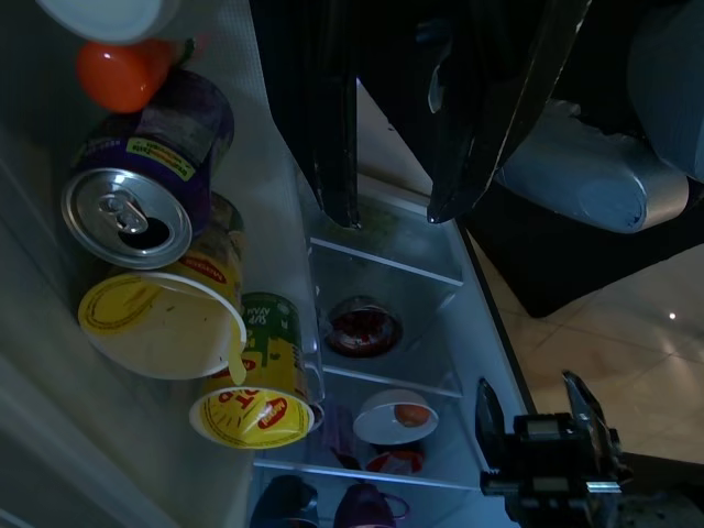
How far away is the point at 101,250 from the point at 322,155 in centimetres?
15.7

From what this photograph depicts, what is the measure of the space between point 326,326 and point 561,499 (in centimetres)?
58.1

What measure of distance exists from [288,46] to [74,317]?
0.212 metres

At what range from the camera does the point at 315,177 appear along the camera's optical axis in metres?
0.088

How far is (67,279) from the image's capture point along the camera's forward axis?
0.219m

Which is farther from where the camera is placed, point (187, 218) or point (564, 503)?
point (564, 503)

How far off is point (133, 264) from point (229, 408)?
0.518 feet

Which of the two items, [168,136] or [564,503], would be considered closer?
[168,136]

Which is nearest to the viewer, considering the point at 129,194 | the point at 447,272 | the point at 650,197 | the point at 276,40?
the point at 276,40

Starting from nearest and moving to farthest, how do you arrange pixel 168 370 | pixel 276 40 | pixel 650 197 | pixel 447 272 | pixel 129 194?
pixel 276 40 < pixel 129 194 < pixel 168 370 < pixel 650 197 < pixel 447 272

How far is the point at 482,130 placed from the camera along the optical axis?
0.245 ft

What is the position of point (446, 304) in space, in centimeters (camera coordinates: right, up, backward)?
(19.6, -7.0, -92.5)

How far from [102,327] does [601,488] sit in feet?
1.038

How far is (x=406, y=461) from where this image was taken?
81.4cm

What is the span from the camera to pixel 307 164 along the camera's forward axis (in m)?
0.086

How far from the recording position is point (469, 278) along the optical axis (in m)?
0.883

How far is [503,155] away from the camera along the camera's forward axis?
81 mm

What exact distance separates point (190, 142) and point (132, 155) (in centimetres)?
2.9

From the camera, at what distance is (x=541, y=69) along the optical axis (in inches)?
2.60

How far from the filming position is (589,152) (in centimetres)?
39.0

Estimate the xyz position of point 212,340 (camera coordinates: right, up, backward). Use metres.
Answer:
(-0.084, -0.042, -0.261)

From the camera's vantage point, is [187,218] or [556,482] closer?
[187,218]

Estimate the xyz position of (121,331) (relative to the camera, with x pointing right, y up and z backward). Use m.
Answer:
(-0.128, -0.033, -0.238)
